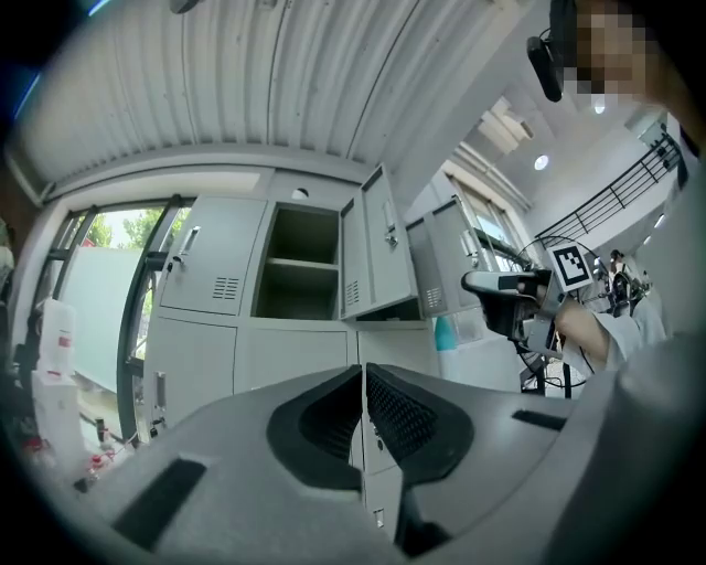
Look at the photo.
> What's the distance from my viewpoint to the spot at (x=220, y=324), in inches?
In camera coordinates, the spot at (x=220, y=324) has a depth of 13.8 in.
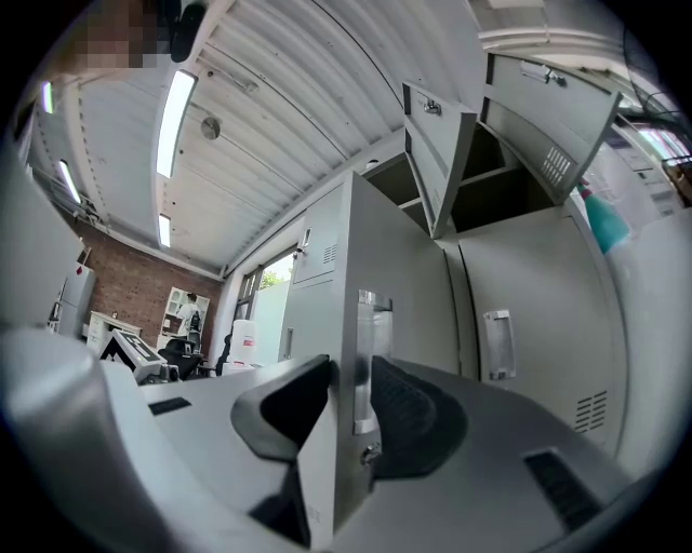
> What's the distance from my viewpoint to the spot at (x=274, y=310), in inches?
In camera coordinates, the spot at (x=274, y=310) has a depth of 88.5 in.
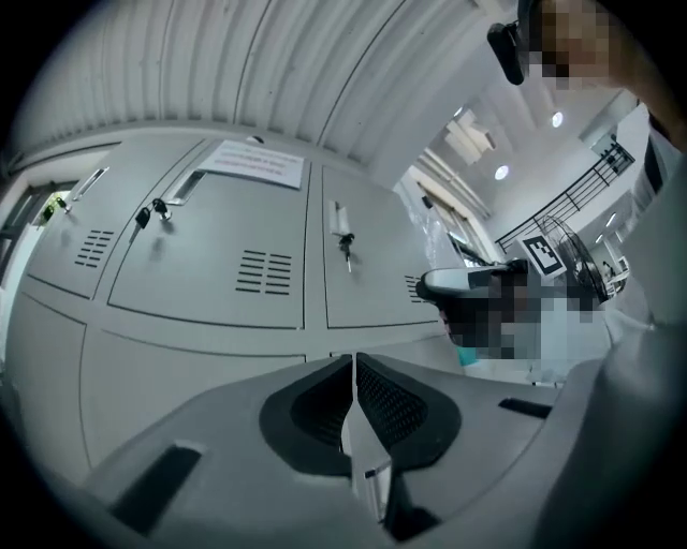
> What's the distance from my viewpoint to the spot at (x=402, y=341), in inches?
In camera coordinates, the spot at (x=402, y=341) has a depth of 9.6 in.
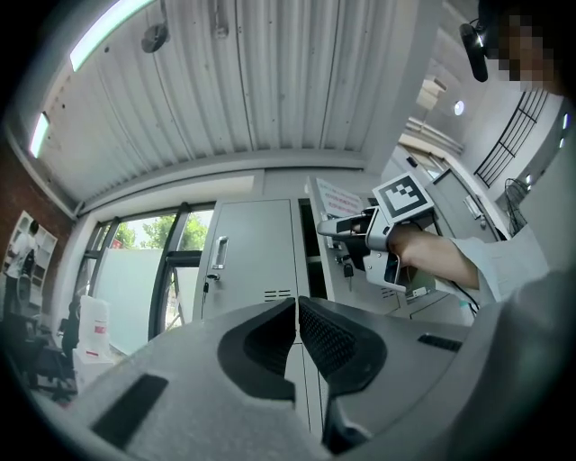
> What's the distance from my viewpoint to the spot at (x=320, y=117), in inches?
In camera coordinates, the spot at (x=320, y=117) has a depth of 41.8 in.
